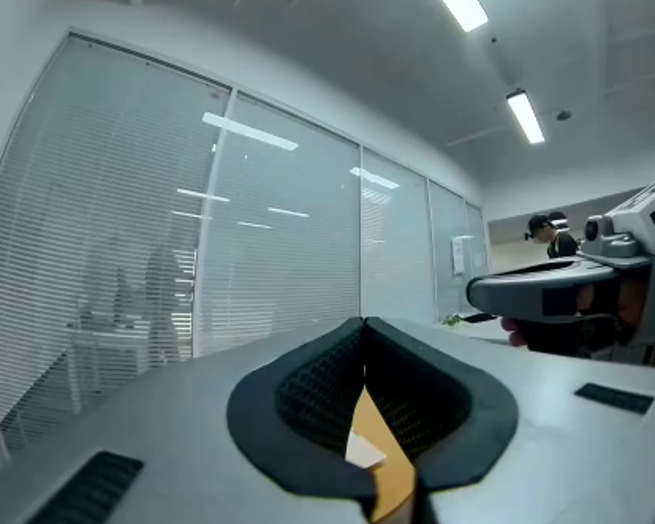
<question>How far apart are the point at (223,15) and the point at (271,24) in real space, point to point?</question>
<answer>Roughly 422 mm</answer>
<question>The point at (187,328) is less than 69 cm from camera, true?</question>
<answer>No</answer>
